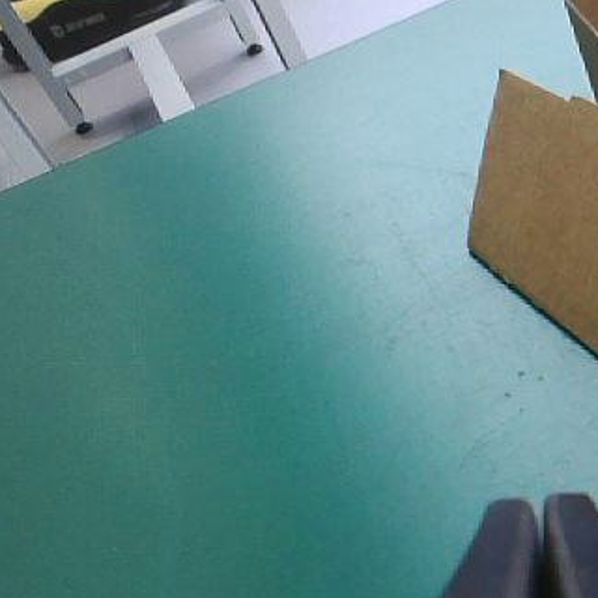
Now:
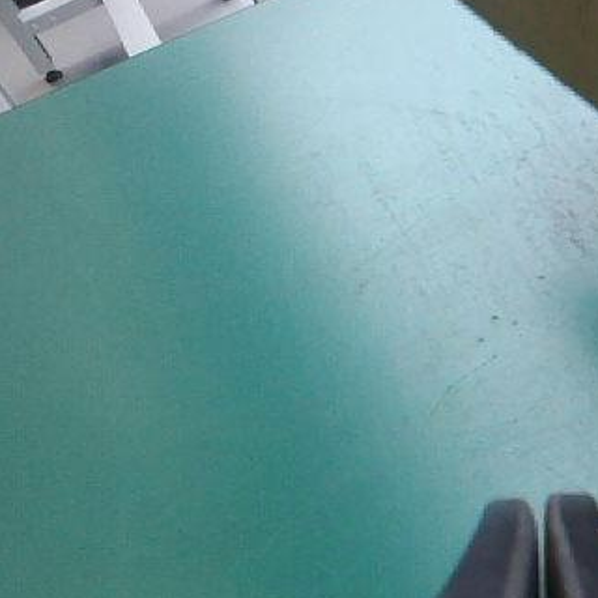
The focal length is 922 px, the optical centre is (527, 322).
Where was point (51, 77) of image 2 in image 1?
[81, 129]
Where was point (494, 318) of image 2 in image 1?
[520, 374]
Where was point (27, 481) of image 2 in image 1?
[68, 527]
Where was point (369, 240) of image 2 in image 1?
[398, 296]
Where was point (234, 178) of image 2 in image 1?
[269, 235]
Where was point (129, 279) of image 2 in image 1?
[168, 332]
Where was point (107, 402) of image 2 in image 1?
[146, 452]
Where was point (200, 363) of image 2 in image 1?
[236, 414]
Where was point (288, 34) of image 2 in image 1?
[321, 97]
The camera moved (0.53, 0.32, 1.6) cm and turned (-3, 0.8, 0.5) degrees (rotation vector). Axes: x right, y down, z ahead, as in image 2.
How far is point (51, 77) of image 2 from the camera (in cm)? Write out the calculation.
Same point in image 1: (81, 129)
Lens distortion: too large to triangulate
Depth ≈ 259.8 cm
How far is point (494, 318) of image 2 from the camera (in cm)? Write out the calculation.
Same point in image 1: (520, 374)
Lens distortion: small
With the camera's turn undone = (520, 374) rotated by (3, -0.8, -0.5) degrees = (507, 326)
Disparity in x = 507 - 494 = 13 px
Pixels from centre = 507 - 527 = -20 px
Depth = (focal length × move right - pixels from centre × move ahead) / disparity = (922 × 0.53 - (-20) × 1.6) / 13 = (488.66 - (-32)) / 13 = 520.66 / 13 = 40.1 cm
